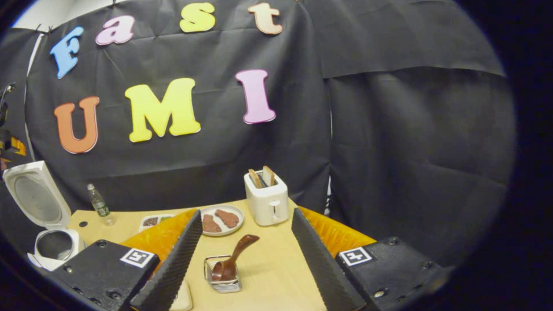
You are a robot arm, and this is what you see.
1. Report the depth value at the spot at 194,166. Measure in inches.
It's roughly 31 inches from the lens.
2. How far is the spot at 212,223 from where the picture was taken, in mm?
It's 619 millimeters away.
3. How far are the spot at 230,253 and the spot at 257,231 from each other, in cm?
Just about 14 centimeters.
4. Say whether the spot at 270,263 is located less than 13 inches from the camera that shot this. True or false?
false
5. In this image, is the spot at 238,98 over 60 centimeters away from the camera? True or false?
true
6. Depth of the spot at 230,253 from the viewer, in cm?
Somewhere near 48 centimeters.
